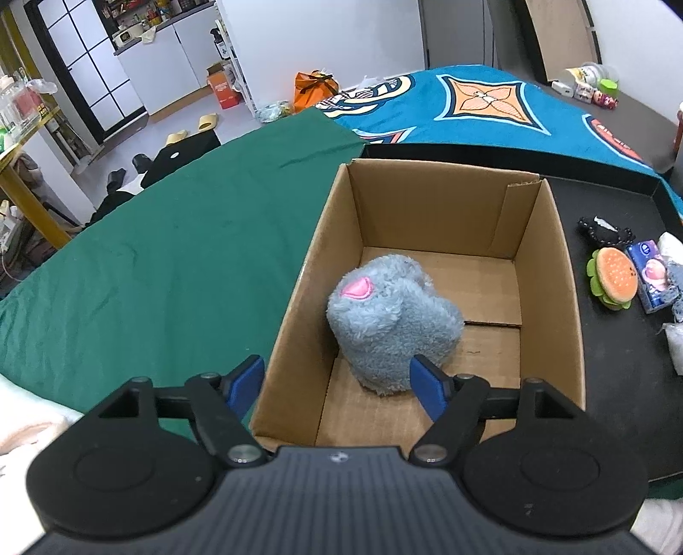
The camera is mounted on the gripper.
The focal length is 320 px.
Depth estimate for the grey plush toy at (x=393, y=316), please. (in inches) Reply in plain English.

The range from the camera to the grey plush toy at (x=393, y=316) is 6.4 inches.

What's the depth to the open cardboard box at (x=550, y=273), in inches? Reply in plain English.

Measured from the camera, the open cardboard box at (x=550, y=273) is 6.5 inches away.

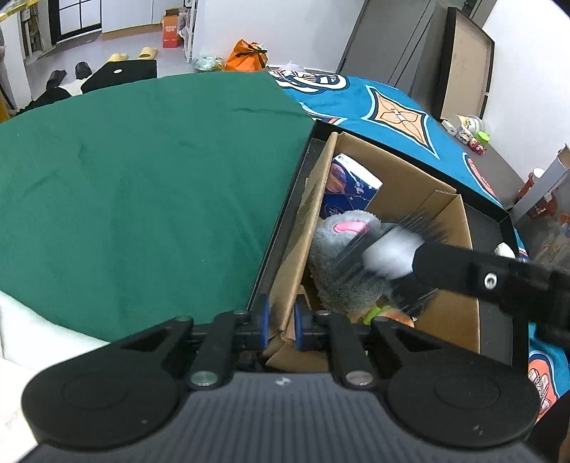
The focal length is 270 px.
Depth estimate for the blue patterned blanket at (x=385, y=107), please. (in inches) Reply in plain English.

The range from the camera to the blue patterned blanket at (x=385, y=107) is 20.5 inches.

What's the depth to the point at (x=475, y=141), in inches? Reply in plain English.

Measured from the camera, the point at (x=475, y=141) is 24.7 inches away.

